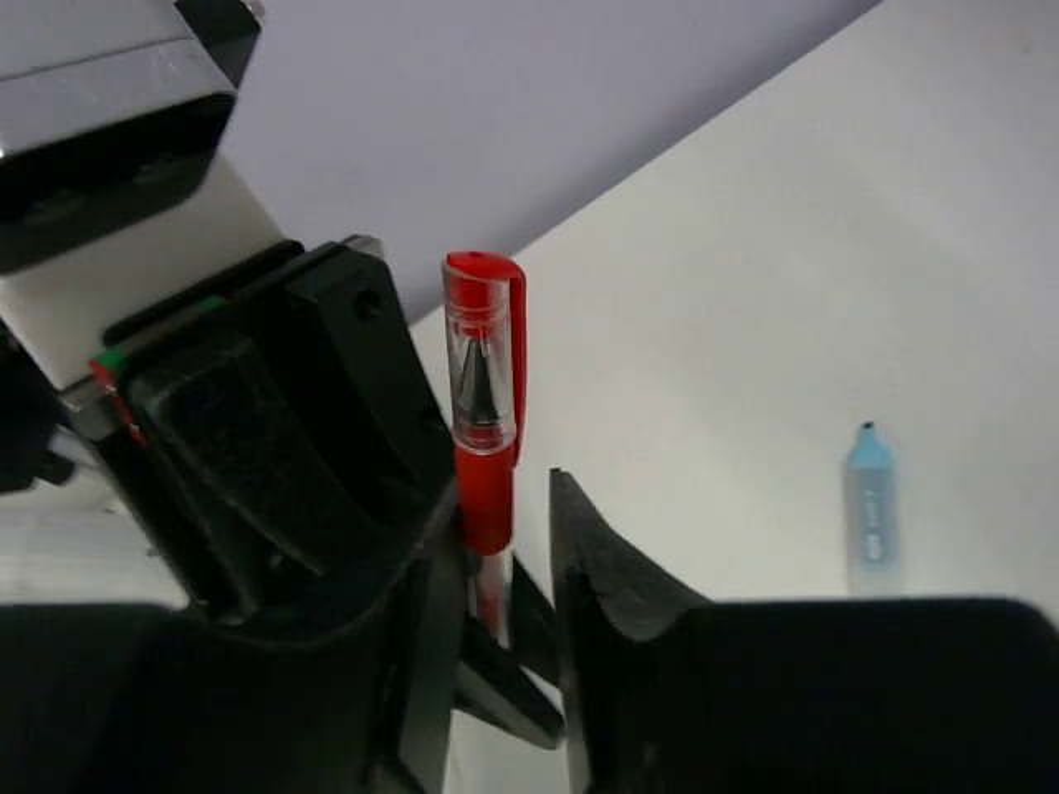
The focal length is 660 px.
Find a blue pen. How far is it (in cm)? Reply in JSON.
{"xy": [872, 545], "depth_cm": 34.7}
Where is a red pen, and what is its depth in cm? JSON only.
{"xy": [483, 282], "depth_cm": 9.6}
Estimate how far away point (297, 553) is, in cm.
14.0
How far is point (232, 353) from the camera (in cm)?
13.0
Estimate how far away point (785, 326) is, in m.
0.436
